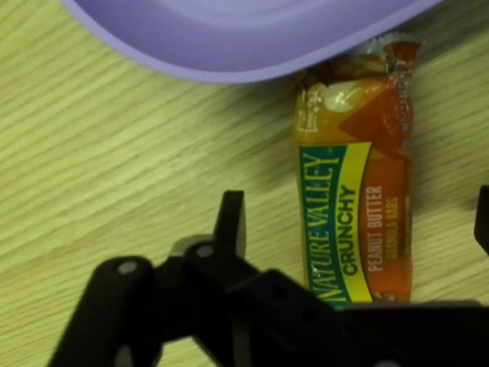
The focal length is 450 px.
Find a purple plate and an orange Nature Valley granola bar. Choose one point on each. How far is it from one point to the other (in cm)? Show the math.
Purple plate: at (244, 55), depth ≈ 15.0 cm
Orange Nature Valley granola bar: at (356, 186), depth ≈ 15.3 cm
Offset across the image ≈ 5.9 cm
Depth offset = 15.3 − 15.0 = 0.3 cm
Straight-line distance = √(offset across the image² + depth offset²) = √(5.9² + 0.3²) = 5.9 cm
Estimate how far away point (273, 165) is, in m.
0.183
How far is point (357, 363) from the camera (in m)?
0.072
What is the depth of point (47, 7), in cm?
17.1
